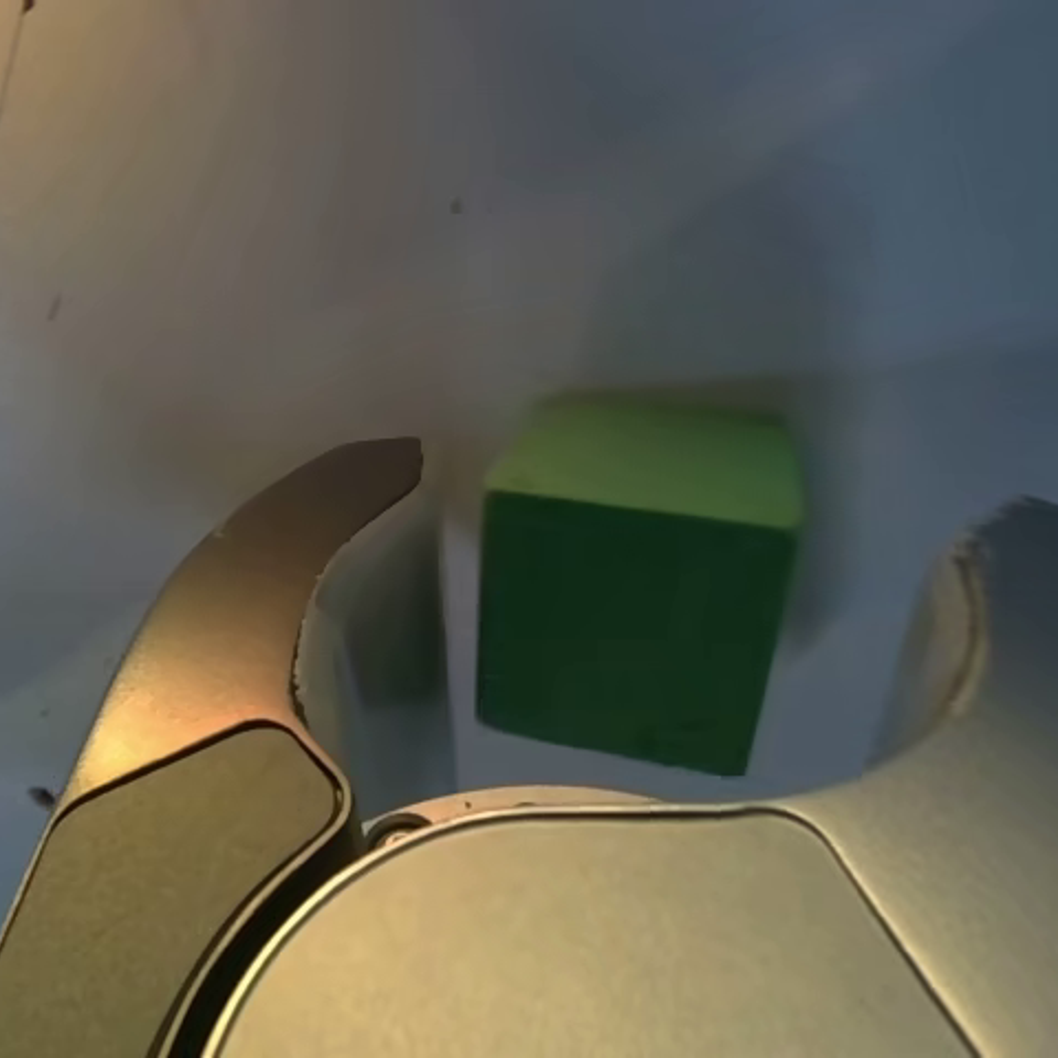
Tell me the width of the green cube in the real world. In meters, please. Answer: About 0.036 m.
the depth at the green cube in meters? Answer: About 0.101 m.
